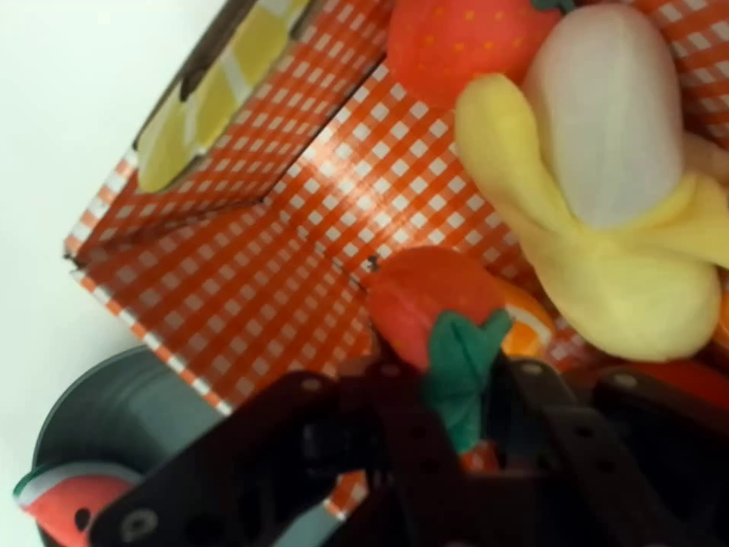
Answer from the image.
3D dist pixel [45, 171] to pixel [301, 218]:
136 millimeters.
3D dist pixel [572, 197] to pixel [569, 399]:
68 millimeters.
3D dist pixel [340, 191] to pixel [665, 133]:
125 millimeters.
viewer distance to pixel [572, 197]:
162 millimeters.
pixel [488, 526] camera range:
78 millimeters.
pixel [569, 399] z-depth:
115 millimeters.
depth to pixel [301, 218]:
247 millimeters.
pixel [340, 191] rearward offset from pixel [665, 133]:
88 millimeters.
